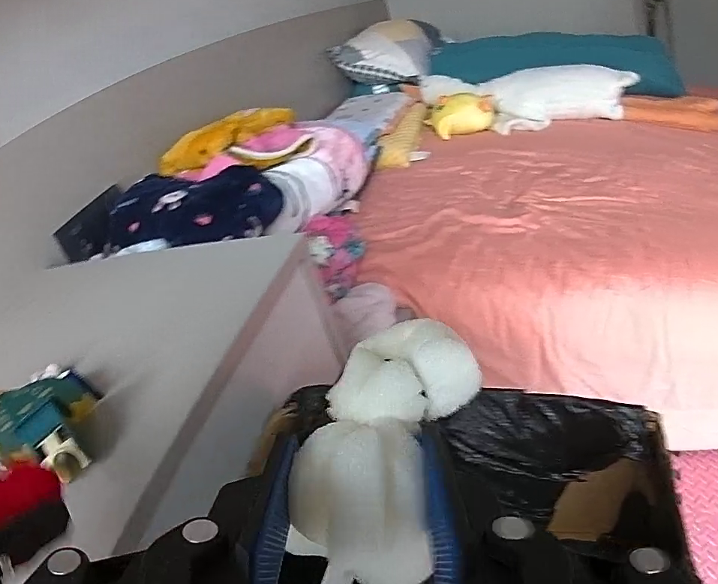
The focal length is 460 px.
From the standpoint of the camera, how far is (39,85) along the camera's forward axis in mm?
590

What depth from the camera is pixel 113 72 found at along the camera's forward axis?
74.7cm

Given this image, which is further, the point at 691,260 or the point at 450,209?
the point at 450,209

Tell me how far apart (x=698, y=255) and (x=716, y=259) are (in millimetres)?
37

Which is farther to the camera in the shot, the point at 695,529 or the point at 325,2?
the point at 325,2

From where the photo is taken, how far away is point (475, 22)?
7.806 ft

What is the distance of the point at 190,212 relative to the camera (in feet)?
2.071

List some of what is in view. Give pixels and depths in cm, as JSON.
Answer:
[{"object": "salmon-pink cover", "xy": [620, 242], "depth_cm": 78.4}]

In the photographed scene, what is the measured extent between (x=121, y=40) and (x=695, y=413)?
1394 mm

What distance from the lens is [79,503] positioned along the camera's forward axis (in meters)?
0.242

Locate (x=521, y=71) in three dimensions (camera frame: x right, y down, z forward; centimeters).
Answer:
(55.5, -76.9, 139.1)

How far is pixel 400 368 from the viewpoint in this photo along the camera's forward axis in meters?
0.132

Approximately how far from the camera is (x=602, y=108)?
4.150 ft

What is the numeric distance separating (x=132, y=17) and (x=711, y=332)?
1.298 meters

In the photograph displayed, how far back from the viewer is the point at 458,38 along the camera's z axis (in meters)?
2.464

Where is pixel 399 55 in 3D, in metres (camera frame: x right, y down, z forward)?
(0.159, -0.949, 1.670)

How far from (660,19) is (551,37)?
2353 mm

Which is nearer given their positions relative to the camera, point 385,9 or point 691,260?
point 691,260
